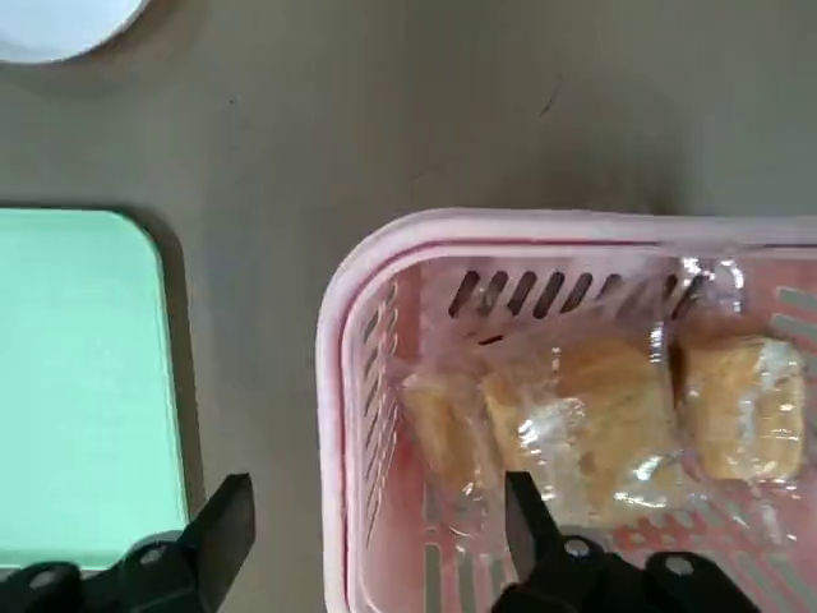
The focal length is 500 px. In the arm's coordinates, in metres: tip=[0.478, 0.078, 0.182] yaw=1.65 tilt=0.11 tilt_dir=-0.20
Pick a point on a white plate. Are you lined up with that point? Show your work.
White plate: at (41, 31)
Spot straight below the gripper: (405, 338)
Gap right in the picture ≈ -0.211 m
Gap up in the picture ≈ 0.185 m
Picture right, in the arm's axes = (cos(yaw), sin(yaw)) = (cos(1.65), sin(1.65)) = (-0.079, 0.997)
Picture up, in the arm's axes = (-sin(yaw), cos(yaw)) = (-0.997, -0.079)
Move = gap right × picture right + gap up × picture up = -0.211 × (-0.079, 0.997) + 0.185 × (-0.997, -0.079) = (-0.168, -0.225) m
Goal = tip + move = (0.478, 0.078) + (-0.168, -0.225) = (0.310, -0.147) m
Distance to move = √((-0.168)² + (-0.225)²) = 0.281 m
Lined up (within 0.02 m)? 0.281 ≥ 0.02, so no
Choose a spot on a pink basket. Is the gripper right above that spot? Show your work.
Pink basket: at (392, 561)
Spot straight below the gripper: (405, 338)
Gap right in the picture ≈ -0.003 m
Gap up in the picture ≈ -0.085 m
Picture right, in the arm's axes = (cos(yaw), sin(yaw)) = (cos(1.65), sin(1.65)) = (-0.079, 0.997)
Picture up, in the arm's axes = (-sin(yaw), cos(yaw)) = (-0.997, -0.079)
Move = gap right × picture right + gap up × picture up = -0.003 × (-0.079, 0.997) + (-0.085) × (-0.997, -0.079) = (0.085, 0.004) m
Goal = tip + move = (0.478, 0.078) + (0.085, 0.004) = (0.563, 0.082) m
Distance to move = √(0.085² + 0.004²) = 0.085 m
Lined up (within 0.02 m)? 0.085 ≥ 0.02, so no
